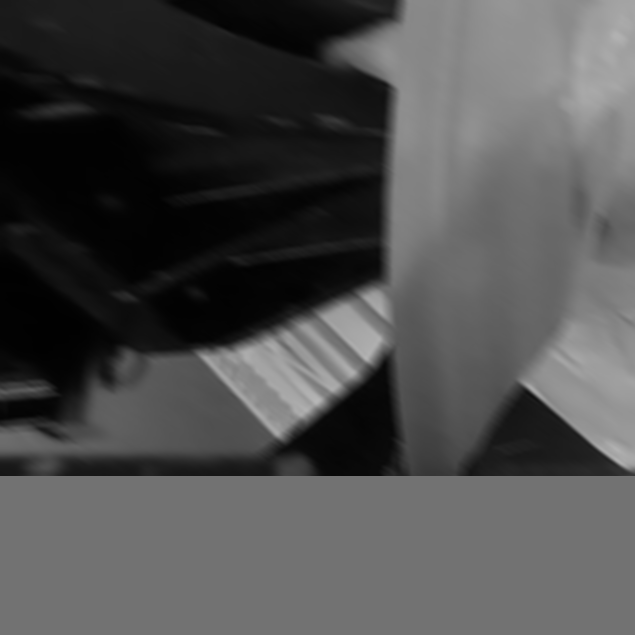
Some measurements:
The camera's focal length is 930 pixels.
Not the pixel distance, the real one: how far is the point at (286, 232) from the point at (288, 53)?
roughly 3.1cm
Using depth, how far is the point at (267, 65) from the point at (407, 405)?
roughly 6.5cm
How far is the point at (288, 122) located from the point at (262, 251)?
roughly 3.3cm
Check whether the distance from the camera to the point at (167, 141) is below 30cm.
yes
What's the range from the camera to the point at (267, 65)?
roughly 14.0cm
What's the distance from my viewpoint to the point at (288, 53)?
roughly 15.2cm
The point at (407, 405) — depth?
roughly 9.5cm
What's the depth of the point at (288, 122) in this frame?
roughly 13.9cm
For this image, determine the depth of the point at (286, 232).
roughly 16.3cm
